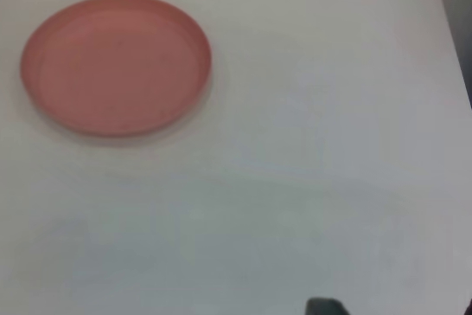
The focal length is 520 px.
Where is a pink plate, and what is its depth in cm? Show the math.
Pixel: (116, 64)
Edges: (20, 66), (210, 66)
Span in the image = 210 - 20 = 190 px
True span ~ 20.6 cm
Depth = focal length * true span / span in the image = 520 * 20.6 / 190 = 56.4 cm
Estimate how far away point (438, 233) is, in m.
0.49
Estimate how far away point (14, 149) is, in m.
0.53
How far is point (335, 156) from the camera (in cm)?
53.3
